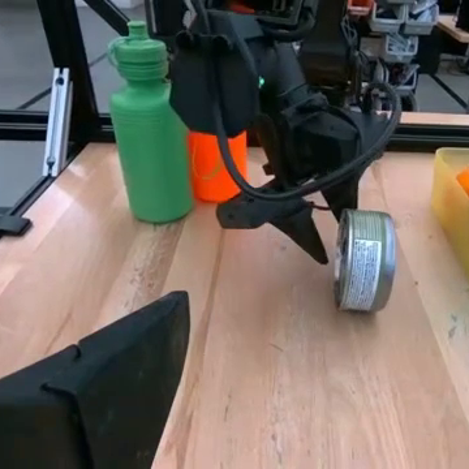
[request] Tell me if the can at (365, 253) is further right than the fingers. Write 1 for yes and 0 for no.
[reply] 1
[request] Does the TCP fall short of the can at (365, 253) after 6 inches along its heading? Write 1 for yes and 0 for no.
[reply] 1
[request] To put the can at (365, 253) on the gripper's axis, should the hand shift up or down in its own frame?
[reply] down
